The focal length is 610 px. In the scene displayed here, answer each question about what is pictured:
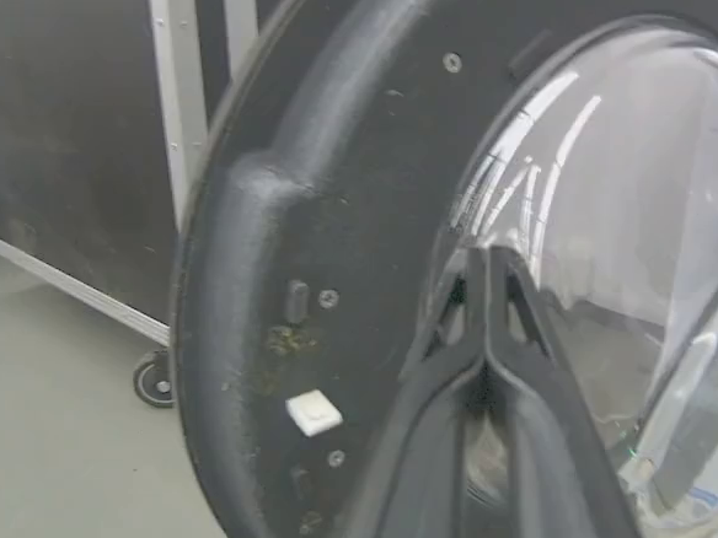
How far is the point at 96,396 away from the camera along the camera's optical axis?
1201 mm

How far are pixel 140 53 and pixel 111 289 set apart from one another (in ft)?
1.434

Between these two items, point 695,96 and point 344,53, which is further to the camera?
point 695,96

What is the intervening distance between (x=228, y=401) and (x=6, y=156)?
3.998 ft

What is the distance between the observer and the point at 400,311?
0.858ft

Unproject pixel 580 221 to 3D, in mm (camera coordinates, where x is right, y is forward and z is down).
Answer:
(99, 258, -21)

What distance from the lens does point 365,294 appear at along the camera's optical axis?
0.827 feet

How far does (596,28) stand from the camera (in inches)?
10.26

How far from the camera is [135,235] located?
38.61 inches

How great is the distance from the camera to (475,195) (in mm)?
257

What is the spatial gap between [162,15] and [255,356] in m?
0.652

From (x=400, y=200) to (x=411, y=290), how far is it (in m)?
0.040

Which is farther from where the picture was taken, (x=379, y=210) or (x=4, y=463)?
(x=4, y=463)

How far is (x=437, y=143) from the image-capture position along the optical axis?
24.5cm

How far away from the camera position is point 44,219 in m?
1.222

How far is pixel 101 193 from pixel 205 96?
0.313 metres

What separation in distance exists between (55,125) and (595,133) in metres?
1.019

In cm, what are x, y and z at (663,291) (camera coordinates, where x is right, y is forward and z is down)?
(15.0, 27.6, 1.3)

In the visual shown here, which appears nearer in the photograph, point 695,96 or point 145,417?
point 695,96

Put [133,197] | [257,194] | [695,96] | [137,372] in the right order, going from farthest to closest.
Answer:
[137,372], [133,197], [695,96], [257,194]

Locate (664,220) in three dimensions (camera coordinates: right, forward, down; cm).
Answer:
(14.9, 27.1, -2.3)

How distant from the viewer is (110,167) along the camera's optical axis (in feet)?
3.207

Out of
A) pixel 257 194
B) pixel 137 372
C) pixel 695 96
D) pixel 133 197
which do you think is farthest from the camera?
pixel 137 372
